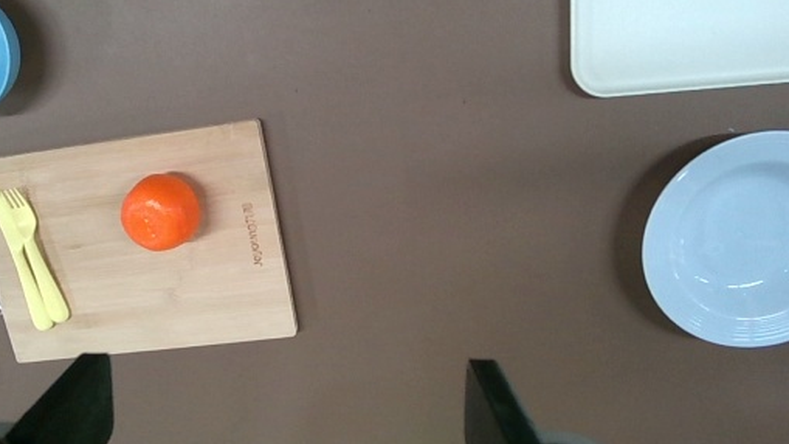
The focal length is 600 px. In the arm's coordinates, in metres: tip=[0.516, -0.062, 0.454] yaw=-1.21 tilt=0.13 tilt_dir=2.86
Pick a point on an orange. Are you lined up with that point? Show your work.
Orange: pixel (161, 211)
Where the gripper would land: (351, 140)
Gap right in the image ≈ -0.177 m
Gap up in the image ≈ -0.055 m
Image right, in the arm's axes = (cos(yaw), sin(yaw)) = (cos(-1.21), sin(-1.21)) = (0.353, -0.936)
Image up, in the arm's axes = (-sin(yaw), cos(yaw)) = (0.936, 0.353)
Move = gap right · image right + gap up · image up = -0.177 · (0.353, -0.936) + (-0.055) · (0.936, 0.353) = (-0.114, 0.146) m
Goal = tip + move = (0.516, -0.062) + (-0.114, 0.146) = (0.402, 0.084) m
Length of the move = √((-0.114)² + 0.146²) = 0.185 m
Lined up (within 0.02 m)? 0.185 ≥ 0.02, so no
